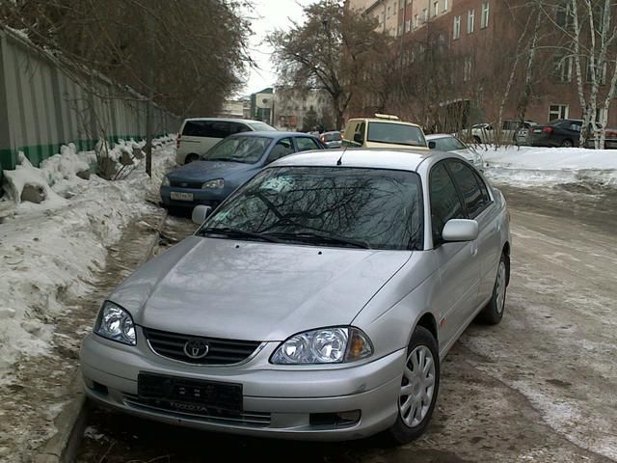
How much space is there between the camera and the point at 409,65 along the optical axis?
36.5 meters

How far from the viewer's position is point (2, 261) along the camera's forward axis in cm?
535

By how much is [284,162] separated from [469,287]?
5.59ft

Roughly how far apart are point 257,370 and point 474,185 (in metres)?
3.28

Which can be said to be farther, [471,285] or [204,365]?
[471,285]

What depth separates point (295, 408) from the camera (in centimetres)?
302

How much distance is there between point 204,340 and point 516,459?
1777 mm

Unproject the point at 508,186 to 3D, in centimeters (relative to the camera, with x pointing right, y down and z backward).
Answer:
(604, -135, -1942)

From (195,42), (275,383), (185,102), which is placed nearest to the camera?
(275,383)

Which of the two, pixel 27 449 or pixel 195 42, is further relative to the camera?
pixel 195 42

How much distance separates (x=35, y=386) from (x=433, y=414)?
2391 mm

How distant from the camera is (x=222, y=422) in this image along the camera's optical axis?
3102 mm

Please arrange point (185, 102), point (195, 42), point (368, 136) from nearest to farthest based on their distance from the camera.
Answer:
1. point (195, 42)
2. point (368, 136)
3. point (185, 102)

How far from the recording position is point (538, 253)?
363 inches

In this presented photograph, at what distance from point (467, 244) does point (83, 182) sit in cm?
885

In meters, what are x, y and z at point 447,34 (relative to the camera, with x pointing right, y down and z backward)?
(8.92, -12.63, -41.22)

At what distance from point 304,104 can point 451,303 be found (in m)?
58.0

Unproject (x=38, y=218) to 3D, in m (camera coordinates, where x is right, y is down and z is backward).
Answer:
(-3.24, -0.16, -7.71)

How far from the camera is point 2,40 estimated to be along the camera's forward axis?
9.06m

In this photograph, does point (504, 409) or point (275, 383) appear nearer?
point (275, 383)

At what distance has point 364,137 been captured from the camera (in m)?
14.9

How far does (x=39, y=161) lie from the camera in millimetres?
10594

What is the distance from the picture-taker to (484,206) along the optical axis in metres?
5.59
